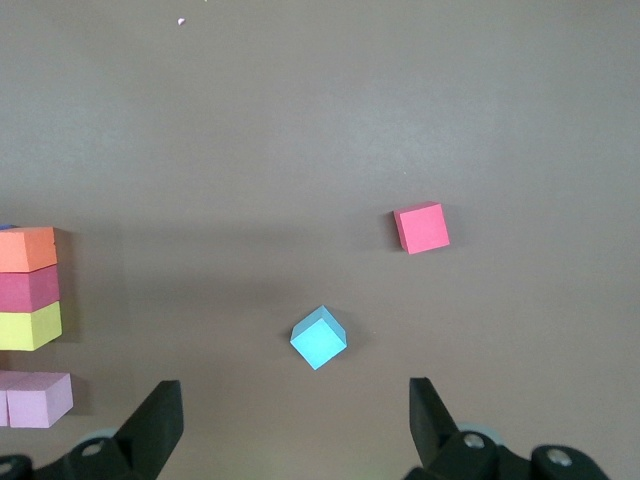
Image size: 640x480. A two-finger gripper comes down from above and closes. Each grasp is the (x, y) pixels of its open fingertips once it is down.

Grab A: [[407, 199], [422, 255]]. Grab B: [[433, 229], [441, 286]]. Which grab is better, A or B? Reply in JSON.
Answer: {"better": "A", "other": "finger_hits_object"}

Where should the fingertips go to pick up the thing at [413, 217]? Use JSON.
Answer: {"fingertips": [[390, 232], [449, 220]]}

